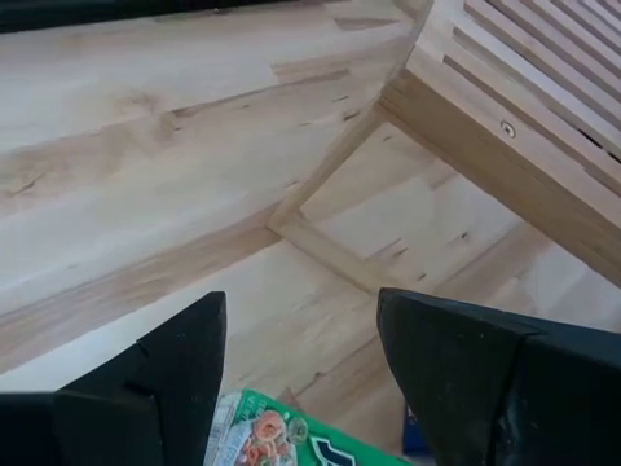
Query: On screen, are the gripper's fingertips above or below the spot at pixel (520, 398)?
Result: above
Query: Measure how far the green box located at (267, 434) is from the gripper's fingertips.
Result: 14.7 centimeters
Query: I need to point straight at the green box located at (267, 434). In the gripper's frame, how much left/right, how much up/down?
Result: 0.8 centimeters left; 12.3 centimeters down
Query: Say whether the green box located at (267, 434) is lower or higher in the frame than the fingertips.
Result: lower
